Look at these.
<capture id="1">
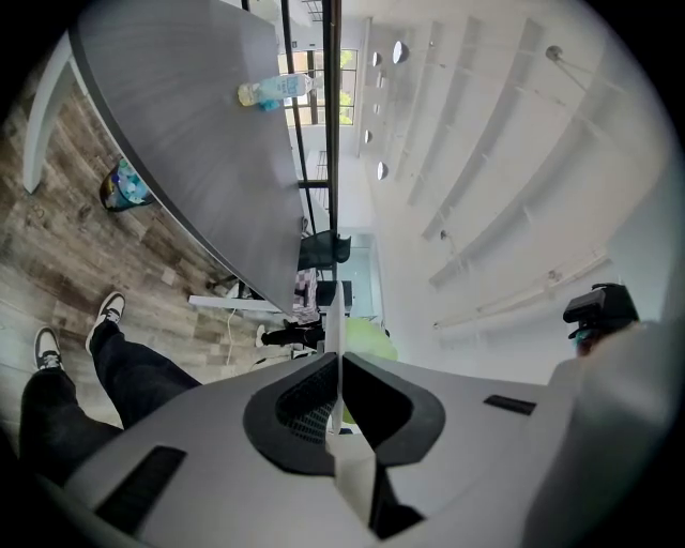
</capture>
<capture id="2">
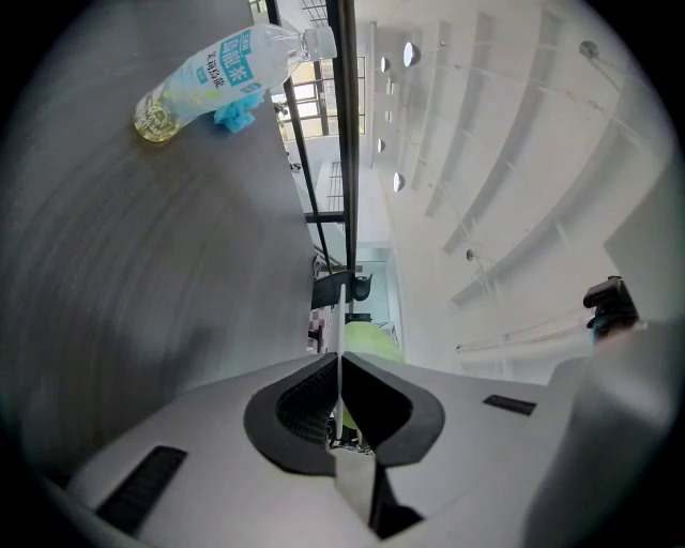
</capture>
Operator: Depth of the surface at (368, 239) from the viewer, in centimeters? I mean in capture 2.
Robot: 467 cm
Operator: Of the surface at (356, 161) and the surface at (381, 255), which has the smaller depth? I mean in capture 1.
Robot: The surface at (381, 255)
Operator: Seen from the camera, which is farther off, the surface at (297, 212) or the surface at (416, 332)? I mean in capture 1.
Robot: The surface at (416, 332)
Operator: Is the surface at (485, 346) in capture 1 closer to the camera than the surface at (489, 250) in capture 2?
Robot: Yes
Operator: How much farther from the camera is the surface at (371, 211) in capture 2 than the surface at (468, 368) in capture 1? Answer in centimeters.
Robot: 273 cm
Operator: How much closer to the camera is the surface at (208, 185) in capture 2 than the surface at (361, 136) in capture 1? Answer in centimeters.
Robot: 489 cm
